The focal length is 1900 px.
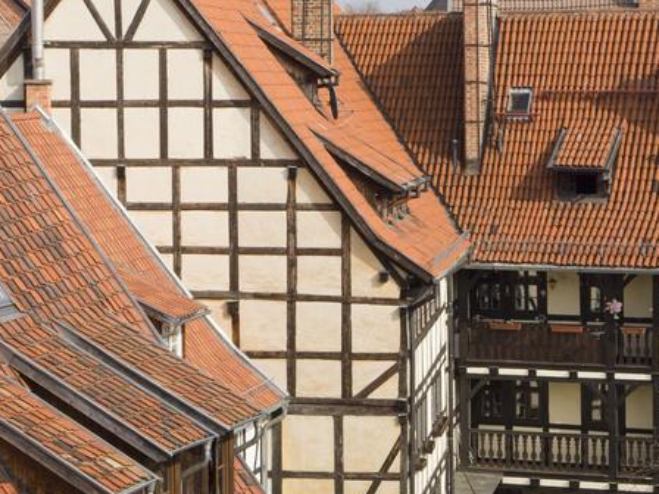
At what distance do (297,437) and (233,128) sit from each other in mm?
4526

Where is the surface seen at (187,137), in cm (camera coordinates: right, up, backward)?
(-201, 155, -2705)

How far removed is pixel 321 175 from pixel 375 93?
7.71 m

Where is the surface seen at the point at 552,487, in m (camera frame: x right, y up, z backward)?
(3.74, -4.03, -31.93)

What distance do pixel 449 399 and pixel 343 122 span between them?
4.99 metres

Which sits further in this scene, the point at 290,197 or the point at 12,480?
the point at 290,197

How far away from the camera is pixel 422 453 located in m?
28.5

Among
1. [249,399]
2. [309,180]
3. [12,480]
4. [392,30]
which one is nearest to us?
[12,480]

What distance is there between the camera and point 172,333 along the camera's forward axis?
68.4ft

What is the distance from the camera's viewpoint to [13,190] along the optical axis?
62.7ft

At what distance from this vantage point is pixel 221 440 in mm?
18557

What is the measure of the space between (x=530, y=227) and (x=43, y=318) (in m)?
15.3

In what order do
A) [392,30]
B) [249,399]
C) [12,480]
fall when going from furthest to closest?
[392,30] → [249,399] → [12,480]

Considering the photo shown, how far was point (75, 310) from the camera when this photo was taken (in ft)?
61.2

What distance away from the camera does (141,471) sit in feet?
51.7

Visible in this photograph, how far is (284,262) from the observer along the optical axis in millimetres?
27161

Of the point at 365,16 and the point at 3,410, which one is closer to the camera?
the point at 3,410

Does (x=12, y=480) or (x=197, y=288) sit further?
(x=197, y=288)

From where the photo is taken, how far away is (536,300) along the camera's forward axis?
32105mm

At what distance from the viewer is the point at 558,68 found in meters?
33.8

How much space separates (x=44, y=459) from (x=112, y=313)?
4574mm

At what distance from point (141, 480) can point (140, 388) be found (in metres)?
2.14

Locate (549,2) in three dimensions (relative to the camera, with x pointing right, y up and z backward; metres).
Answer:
(6.08, 6.77, -52.31)
